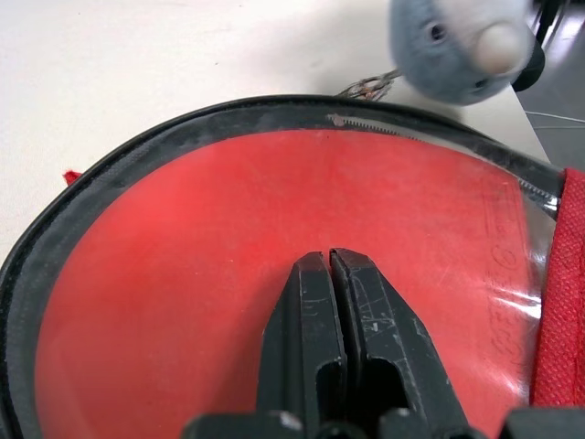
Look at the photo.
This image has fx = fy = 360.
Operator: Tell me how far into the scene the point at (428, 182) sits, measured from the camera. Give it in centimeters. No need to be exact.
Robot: The camera is 13 cm from the point at (428, 182).
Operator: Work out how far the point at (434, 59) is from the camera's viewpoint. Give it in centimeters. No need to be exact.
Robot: Around 15 cm.
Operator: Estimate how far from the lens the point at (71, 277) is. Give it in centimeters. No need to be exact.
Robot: It's 11 cm away.
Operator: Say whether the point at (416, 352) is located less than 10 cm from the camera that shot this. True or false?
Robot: True
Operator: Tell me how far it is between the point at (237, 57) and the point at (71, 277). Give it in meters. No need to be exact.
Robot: Straight line: 0.17 m.
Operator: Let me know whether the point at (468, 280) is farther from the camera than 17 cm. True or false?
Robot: False
